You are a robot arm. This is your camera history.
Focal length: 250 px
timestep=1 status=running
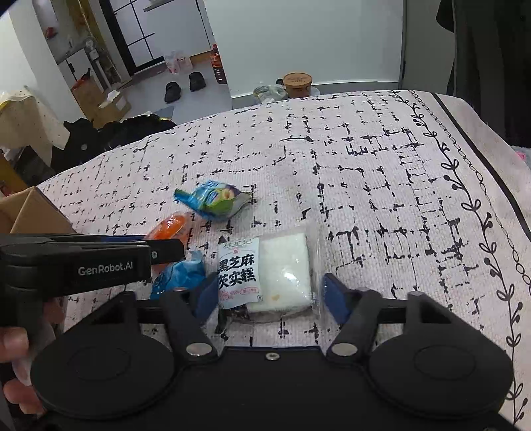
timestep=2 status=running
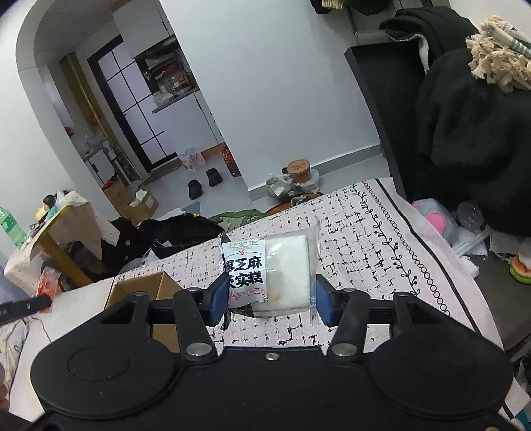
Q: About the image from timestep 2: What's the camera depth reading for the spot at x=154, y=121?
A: 2.738 meters.
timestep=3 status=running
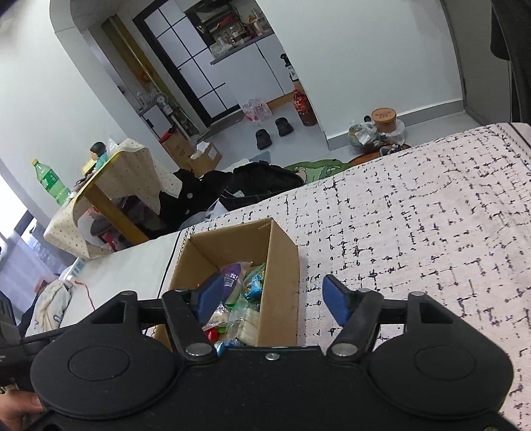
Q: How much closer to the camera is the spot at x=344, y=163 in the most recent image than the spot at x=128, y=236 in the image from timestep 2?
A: 0.210 meters.
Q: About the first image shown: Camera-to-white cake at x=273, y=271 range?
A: 0.144 meters.
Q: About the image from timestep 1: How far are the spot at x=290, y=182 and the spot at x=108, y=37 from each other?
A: 3.279 meters.
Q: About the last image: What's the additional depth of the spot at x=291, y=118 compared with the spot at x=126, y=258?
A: 1.262 meters.
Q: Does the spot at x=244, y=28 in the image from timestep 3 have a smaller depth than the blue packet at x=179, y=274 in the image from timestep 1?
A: No.
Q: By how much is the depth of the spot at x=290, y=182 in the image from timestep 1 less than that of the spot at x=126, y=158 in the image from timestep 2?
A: 2.614 meters.
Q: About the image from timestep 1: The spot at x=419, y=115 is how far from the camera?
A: 0.223 meters.
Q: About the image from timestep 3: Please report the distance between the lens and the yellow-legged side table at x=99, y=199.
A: 0.875 meters.
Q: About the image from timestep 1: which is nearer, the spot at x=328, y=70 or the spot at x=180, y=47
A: The spot at x=328, y=70.
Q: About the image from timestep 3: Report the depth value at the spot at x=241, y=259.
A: 0.402 meters.
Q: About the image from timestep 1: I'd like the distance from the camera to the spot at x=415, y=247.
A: 0.155 meters.
